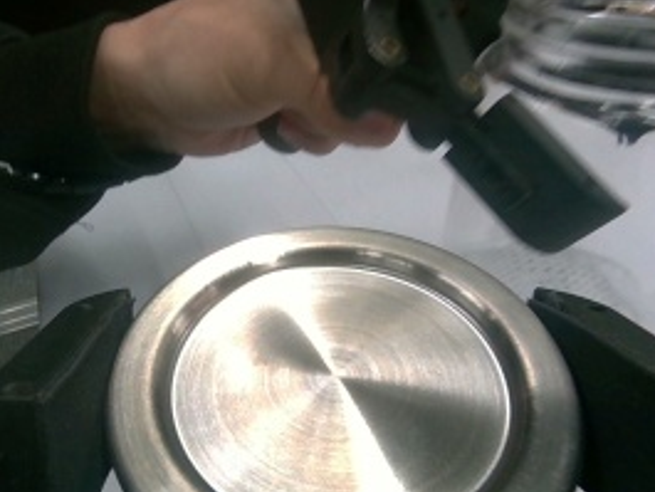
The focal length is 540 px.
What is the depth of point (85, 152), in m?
0.215
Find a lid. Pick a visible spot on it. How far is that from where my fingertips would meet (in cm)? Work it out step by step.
Where the fingertips would meet: pixel (323, 322), depth ≈ 11.2 cm
Lid: pixel (342, 404), depth ≈ 7.5 cm
Ahead = object depth - fingertip depth = 7.5 - 11.2 = -3.7 cm
Right of the fingertips ≈ 0.0 cm
Down from the fingertips ≈ 0.9 cm
Total distance = √(ahead² + right² + down²) = √((-3.7)² + 0.0² + 0.9²) = 3.8 cm
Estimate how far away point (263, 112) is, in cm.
19.5
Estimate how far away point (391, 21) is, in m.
0.131
